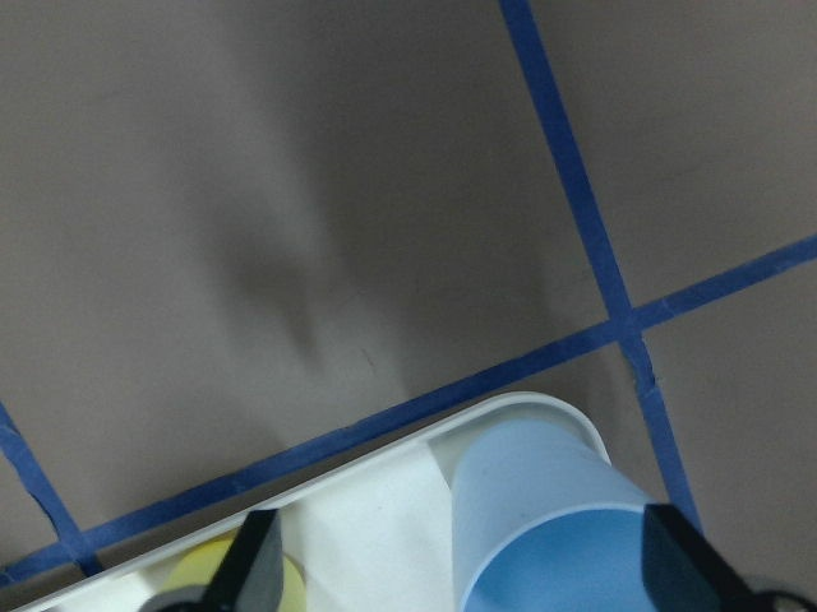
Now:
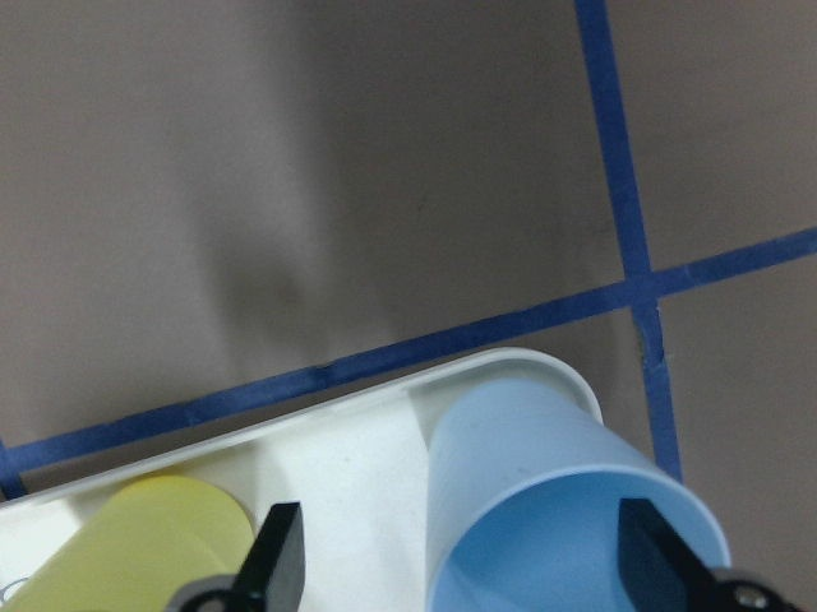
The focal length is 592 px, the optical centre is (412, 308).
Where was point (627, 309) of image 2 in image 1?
[615, 344]
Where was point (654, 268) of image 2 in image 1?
[634, 305]
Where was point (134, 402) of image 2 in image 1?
[187, 478]
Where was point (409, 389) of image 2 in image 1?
[426, 440]
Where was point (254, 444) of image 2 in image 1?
[296, 503]
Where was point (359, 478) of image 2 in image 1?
[392, 523]
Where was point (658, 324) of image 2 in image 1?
[645, 354]
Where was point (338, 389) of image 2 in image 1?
[365, 446]
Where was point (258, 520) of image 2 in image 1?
[307, 571]
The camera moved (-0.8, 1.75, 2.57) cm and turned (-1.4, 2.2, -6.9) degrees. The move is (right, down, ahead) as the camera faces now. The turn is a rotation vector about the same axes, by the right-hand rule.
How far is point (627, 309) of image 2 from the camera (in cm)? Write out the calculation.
In image 1: (615, 344)
Lens distortion: small
Corrected for the turn = (615, 344) rotated by (1.4, -2.2, 6.9) degrees = (585, 352)
Disparity in y = 352 - 309 = 43 px
Pixels from centre = 352 - 308 = 44 px
Depth = (focal length * move down - pixels from centre * move ahead) / disparity = (592 * 1.75 - 44 * 2.57) / 43 = (1036 - 113.08) / 43 = 922.92 / 43 = 21.5 cm
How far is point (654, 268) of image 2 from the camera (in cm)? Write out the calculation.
In image 1: (634, 305)
Lens distortion: small
Corrected for the turn = (634, 305) rotated by (1.4, -2.2, 6.9) degrees = (608, 316)
Disparity in y = 316 - 268 = 48 px
Pixels from centre = 316 - 308 = 8 px
Depth = (focal length * move down - pixels from centre * move ahead) / disparity = (592 * 1.75 - 8 * 2.57) / 48 = (1036 - 20.56) / 48 = 1015.44 / 48 = 21.2 cm
